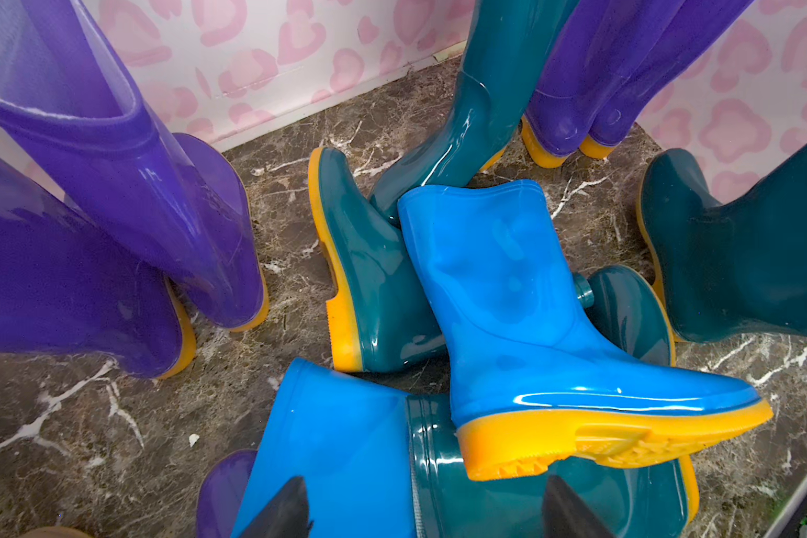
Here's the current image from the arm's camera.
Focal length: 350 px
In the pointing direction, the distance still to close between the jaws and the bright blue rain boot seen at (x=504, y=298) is 20 centimetres.
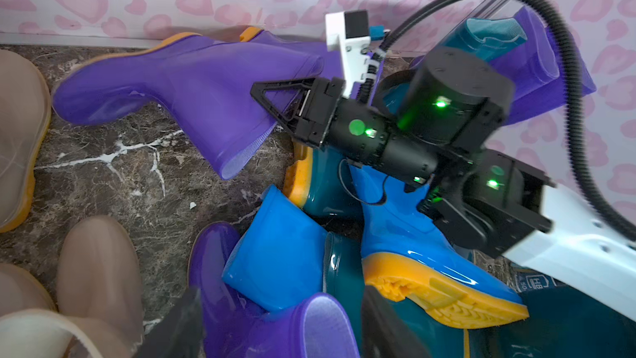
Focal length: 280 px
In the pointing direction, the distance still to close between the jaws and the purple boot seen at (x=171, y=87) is 29 centimetres.
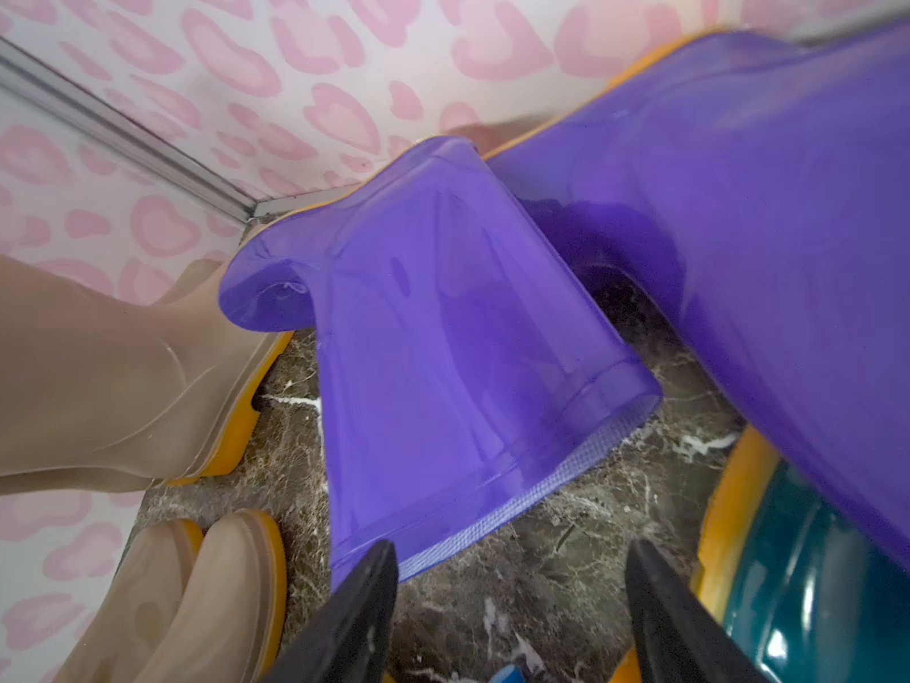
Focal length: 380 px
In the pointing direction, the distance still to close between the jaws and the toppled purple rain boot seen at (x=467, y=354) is 9 centimetres.
